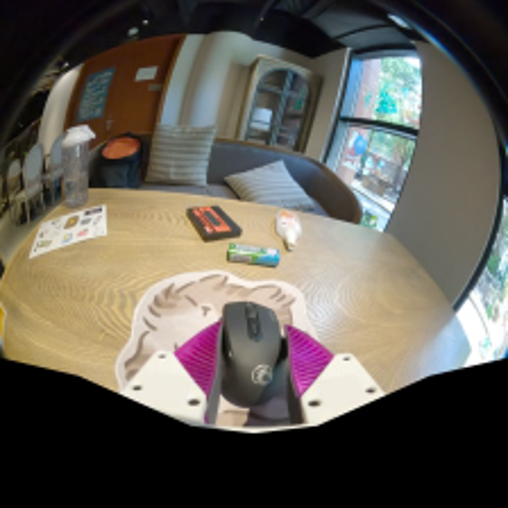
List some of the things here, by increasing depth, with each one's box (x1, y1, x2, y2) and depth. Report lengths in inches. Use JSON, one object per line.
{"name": "beige mouse pad", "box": [116, 270, 318, 426], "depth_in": 9.0}
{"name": "black red cassette tape", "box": [186, 206, 243, 240], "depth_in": 15.2}
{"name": "white glue bottle", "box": [277, 209, 302, 252], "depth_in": 17.0}
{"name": "black bag", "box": [91, 132, 143, 188], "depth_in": 34.1}
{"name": "striped pillow", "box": [145, 125, 215, 186], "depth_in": 42.9}
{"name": "striped pillow", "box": [225, 161, 315, 211], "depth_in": 47.0}
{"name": "gray sofa", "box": [91, 136, 361, 225], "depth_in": 50.5}
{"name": "wooden glass cabinet", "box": [238, 57, 320, 152], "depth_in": 66.1}

